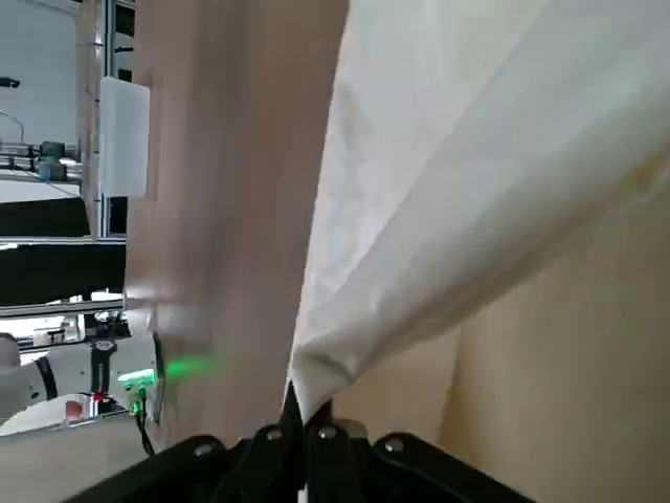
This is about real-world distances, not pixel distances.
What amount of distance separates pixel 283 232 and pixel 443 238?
0.31 meters

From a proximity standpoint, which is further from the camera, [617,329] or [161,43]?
[161,43]

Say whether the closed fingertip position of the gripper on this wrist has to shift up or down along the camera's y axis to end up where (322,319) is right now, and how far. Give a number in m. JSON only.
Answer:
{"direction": "up", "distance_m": 0.030}

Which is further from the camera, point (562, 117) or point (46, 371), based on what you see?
point (46, 371)

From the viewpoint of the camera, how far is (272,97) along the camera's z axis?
46.9 cm

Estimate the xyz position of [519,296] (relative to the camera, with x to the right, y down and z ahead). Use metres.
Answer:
(0.100, 0.023, 0.221)

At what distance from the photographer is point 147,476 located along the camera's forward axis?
0.300 ft

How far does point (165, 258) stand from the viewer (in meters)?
0.95

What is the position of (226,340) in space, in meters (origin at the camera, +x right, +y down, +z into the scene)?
(-0.165, 0.130, 0.608)

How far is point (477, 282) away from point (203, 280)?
2.011 ft

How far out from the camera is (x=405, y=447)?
3.94 inches

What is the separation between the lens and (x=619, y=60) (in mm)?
156

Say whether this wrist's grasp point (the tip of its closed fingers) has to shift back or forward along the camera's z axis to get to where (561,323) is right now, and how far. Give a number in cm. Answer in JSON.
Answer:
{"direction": "forward", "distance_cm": 4.8}

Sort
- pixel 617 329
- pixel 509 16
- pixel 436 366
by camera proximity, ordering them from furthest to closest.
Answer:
pixel 436 366
pixel 509 16
pixel 617 329

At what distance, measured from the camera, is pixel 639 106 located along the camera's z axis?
15.1cm

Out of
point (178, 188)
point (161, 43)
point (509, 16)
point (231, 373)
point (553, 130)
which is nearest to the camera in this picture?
point (553, 130)

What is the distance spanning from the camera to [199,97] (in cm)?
71.0

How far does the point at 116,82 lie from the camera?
1.03 metres

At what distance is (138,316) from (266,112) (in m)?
1.03

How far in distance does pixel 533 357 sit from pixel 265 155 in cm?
37.4

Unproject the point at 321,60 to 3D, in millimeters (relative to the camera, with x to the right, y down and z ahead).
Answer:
(-14, -181, 379)

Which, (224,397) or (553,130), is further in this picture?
(224,397)

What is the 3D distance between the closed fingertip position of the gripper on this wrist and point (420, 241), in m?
0.07

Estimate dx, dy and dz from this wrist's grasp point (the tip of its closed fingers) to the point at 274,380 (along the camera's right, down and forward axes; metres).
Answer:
(-0.063, 0.094, 0.316)

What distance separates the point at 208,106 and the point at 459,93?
0.53 metres

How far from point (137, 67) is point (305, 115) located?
1.11 meters

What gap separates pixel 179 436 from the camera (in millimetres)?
863
